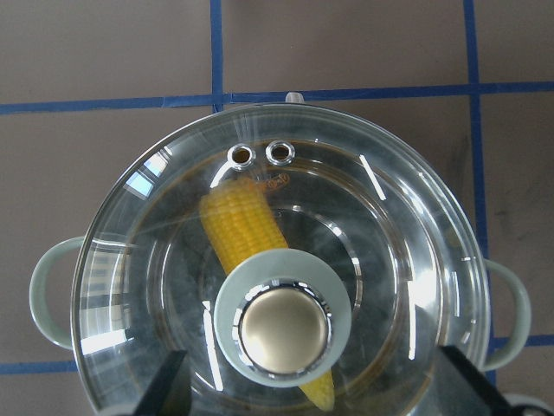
Operator: What width must the gripper clear to close on the beige-topped knob?
Robot: About 37 mm.
Operator: Depth to the beige-topped knob, please.
Robot: About 166 mm.
